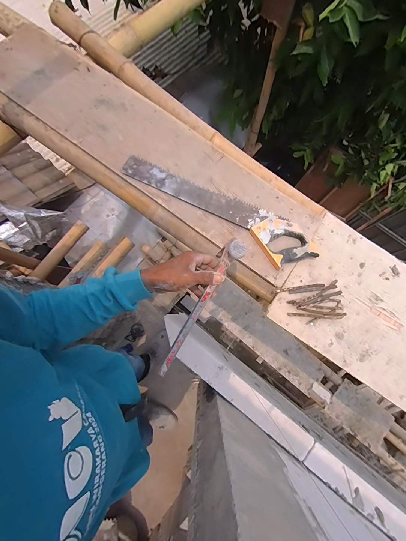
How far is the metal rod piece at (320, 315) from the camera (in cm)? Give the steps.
Endpoints: (287, 314), (346, 315)
Physical span ≈ 14.0 cm
Span in pixels = √((346 - 287)² + (315 - 314)²) = 59 px
Focal length ≈ 240 px
Distance = focal length · physical span / span in pixels = 240 · 14.0 / 59 = 56.9 cm
